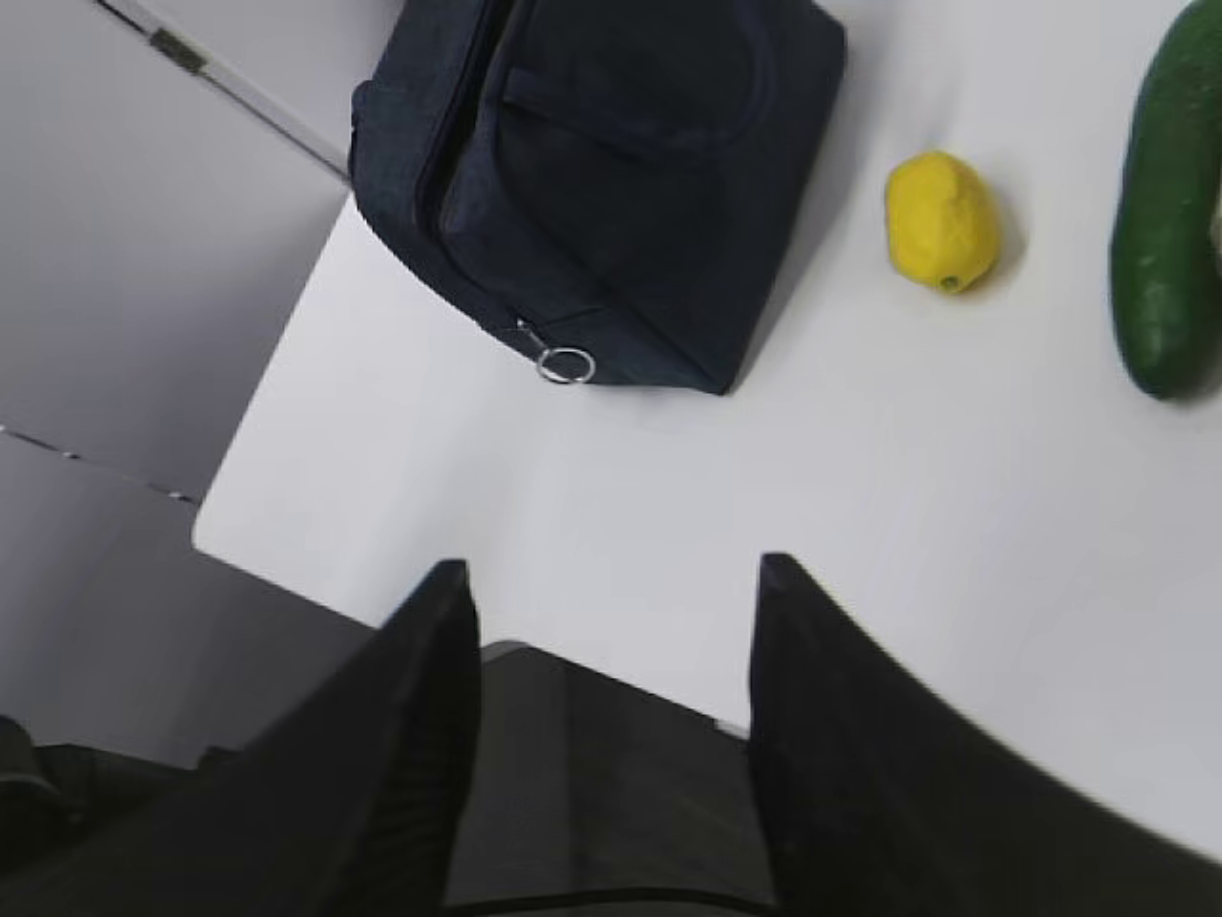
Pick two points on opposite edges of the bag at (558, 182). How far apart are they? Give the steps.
True span ≈ 22.6 cm
Endpoints: (351, 168), (798, 199)
Span in pixels = sqrt((798 - 351)^2 + (199 - 168)^2) = 448 px
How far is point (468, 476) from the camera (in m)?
0.600
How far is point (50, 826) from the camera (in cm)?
46.8
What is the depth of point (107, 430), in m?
1.017
